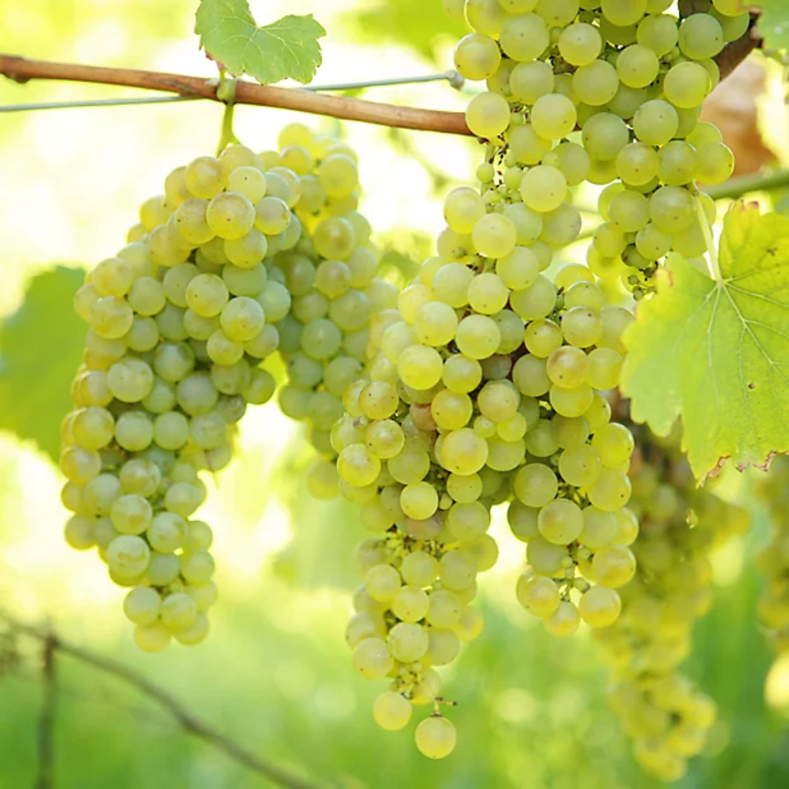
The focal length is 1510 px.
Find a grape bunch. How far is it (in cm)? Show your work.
Position in the image: (484, 447)
Edges: (433, 755), (524, 207)
Apparent size = sqrt((524 - 433)**2 + (755 - 207)**2) = 556 px
True size ~ 17.7 cm
Distance from the camera = focal length * true size / apparent size = 1510 * 17.7 / 556 = 48.1 cm
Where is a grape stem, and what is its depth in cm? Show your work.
Position in the image: (229, 110)
Edges: (218, 155), (224, 69)
Apparent size = sqrt((224 - 218)**2 + (155 - 69)**2) = 86 px
True size ~ 3.1 cm
Distance from the camera = focal length * true size / apparent size = 1510 * 3.1 / 86 = 54.4 cm
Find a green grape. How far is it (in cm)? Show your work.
Position in the image: (656, 122)
Edges: (638, 139), (672, 106)
Apparent size = sqrt((672 - 638)**2 + (139 - 106)**2) = 47 px
True size ~ 1.5 cm
Distance from the camera = focal length * true size / apparent size = 1510 * 1.5 / 47 = 48.2 cm
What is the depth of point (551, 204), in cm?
46.6
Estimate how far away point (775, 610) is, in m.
0.692
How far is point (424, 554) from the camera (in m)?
0.495
